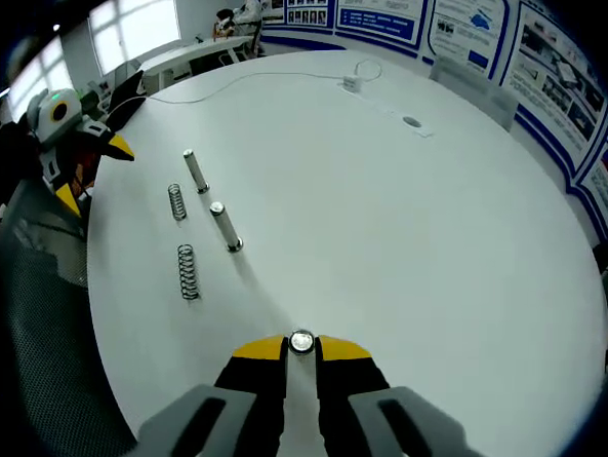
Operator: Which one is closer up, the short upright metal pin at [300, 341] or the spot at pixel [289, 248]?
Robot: It looks like the short upright metal pin at [300, 341] is nearer.
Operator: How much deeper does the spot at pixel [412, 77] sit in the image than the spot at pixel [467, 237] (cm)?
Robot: By about 39.4 cm.
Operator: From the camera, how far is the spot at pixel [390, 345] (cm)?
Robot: That's 15.2 cm.
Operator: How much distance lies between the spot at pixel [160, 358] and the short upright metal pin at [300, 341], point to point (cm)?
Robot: Roughly 13.8 cm.
